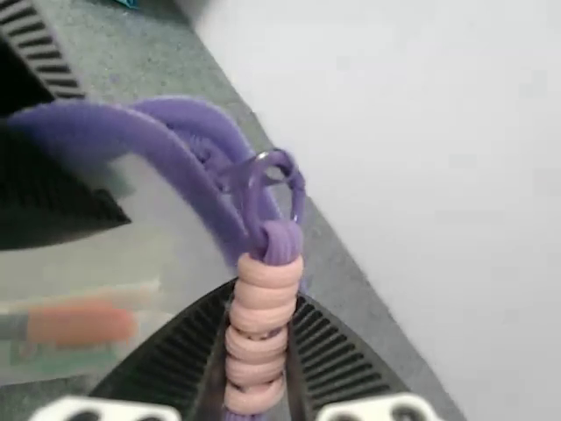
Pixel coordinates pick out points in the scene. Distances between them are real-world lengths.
### How far is the point at <252, 121> away from the point at <259, 306>?
48.5 cm.

### So is the point at <365, 282> further from the camera than 80 cm, would you say?
No.

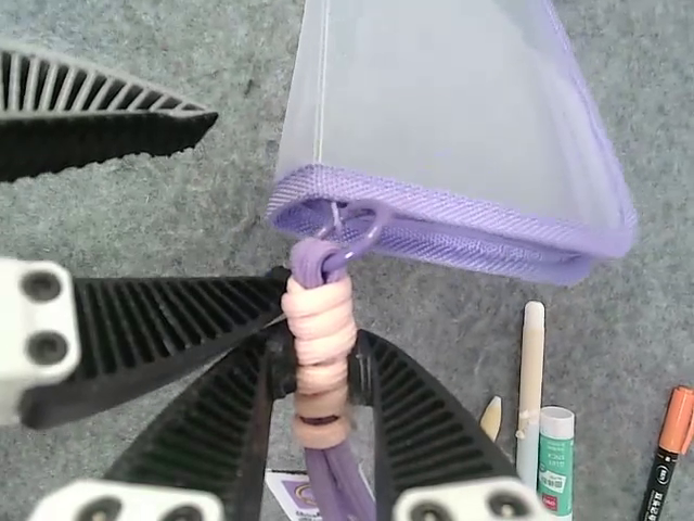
### How far is the point at <591, 422> away from the point at <653, 392>?
4.5 cm.

### So is the point at <416, 296> further from the camera than 70 cm, would you say?
No.

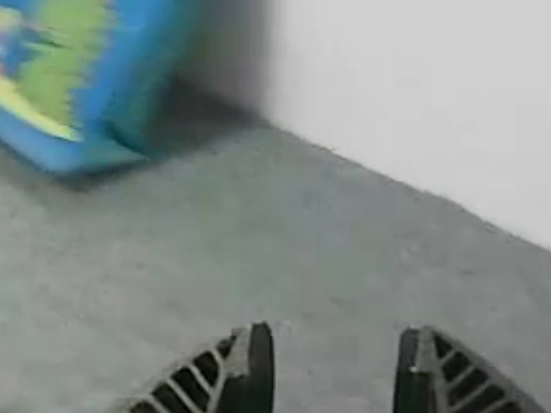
### How far is the point at <60, 317> away from the point at <164, 209>?
10.9 cm.

### So is the point at <453, 373> further from the camera than 6 cm, would you say?
Yes.

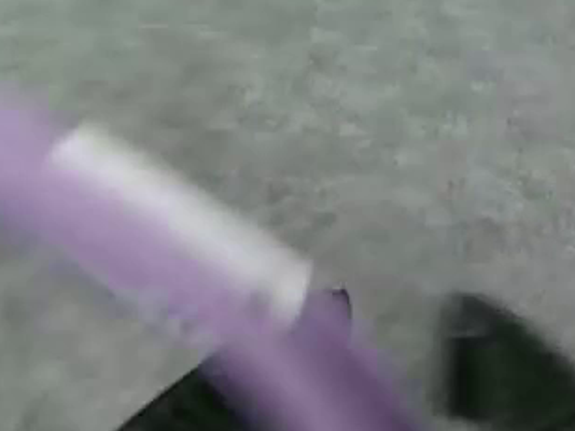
### How far is the point at <312, 97> away from the point at <482, 198>?
7.4 cm.

### So is the point at <114, 349> further from the camera than 12 cm, would you say?
Yes.

